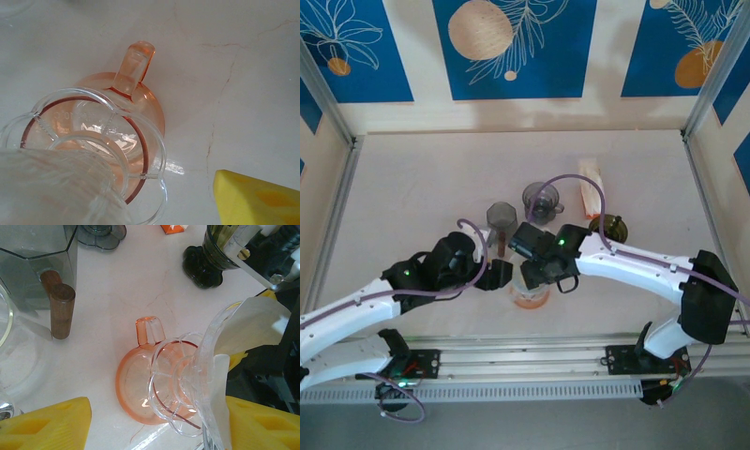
Question: What 3D move, in the hand's own frame, puts the fingertips on the filter seen at (248, 323) in centimeters? Format: JSON Count right and up and forward as positive.
Answer: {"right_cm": 6.0, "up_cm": 3.0, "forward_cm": 3.8}

Question: how far left right up down to get on the grey jug seen at (43, 267)
Report lengths in centimeters. Format: JSON Use signs: + is right and up.
Answer: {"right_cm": -9.3, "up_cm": 5.8}

Question: Along the approach axis only, how far from the fingertips to the grey jug seen at (43, 267) in centimeters? Format: JSON
Answer: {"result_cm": 9.6}

Question: quick check: the wooden handle seen at (61, 309) left or right of the tool tip
Format: JSON
Answer: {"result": "left"}

Question: 4 cm forward along the gripper axis — would that still leave it short of the wooden handle seen at (61, 309)? Format: JSON
Answer: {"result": true}

